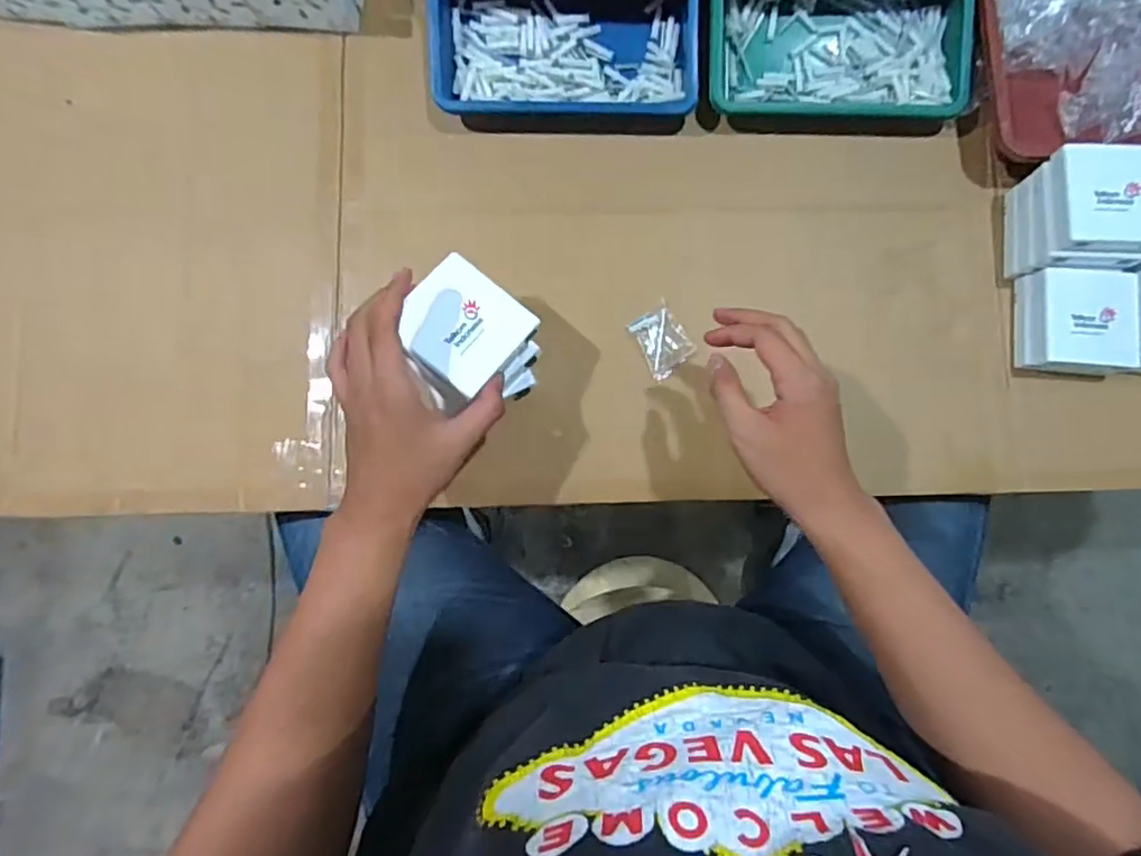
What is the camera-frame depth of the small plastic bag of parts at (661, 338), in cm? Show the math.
Opposite edges: (637, 318), (670, 377)
Actual span parallel to the image plane ≈ 6.1 cm
Apparent span = √((670 - 637)² + (377 - 318)²) = 68 px
Focal length ≈ 640 px
Depth = focal length · actual span / apparent span = 640 · 6.1 / 68 = 57.4 cm
